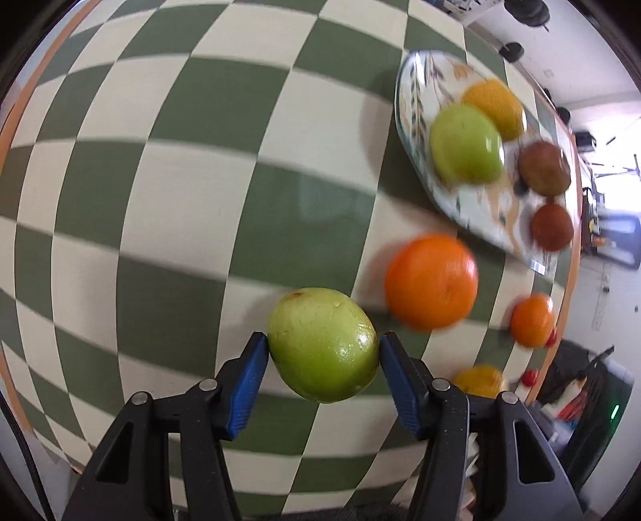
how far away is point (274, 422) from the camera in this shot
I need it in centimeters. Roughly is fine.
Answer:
16
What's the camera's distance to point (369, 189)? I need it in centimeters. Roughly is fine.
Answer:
15
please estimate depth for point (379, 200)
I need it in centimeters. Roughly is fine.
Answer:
15
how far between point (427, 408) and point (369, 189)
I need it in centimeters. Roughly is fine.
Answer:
13
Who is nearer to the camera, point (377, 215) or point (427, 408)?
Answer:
point (427, 408)
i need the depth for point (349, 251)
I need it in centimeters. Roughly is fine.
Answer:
15
